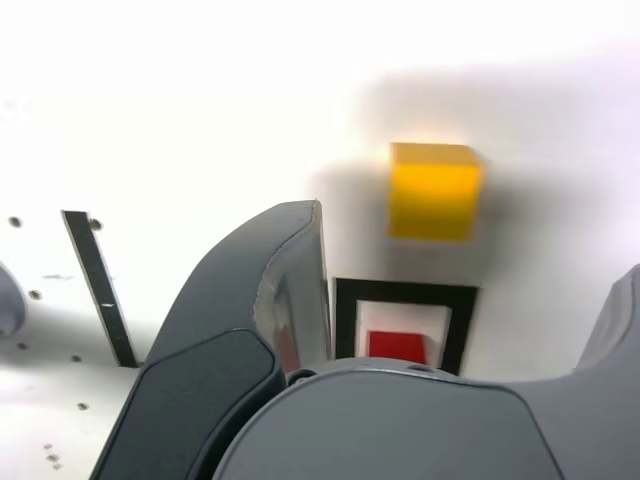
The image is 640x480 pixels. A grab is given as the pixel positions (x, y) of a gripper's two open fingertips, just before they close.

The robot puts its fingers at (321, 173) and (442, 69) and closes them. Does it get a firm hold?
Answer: No

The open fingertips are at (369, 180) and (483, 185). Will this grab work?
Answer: Yes

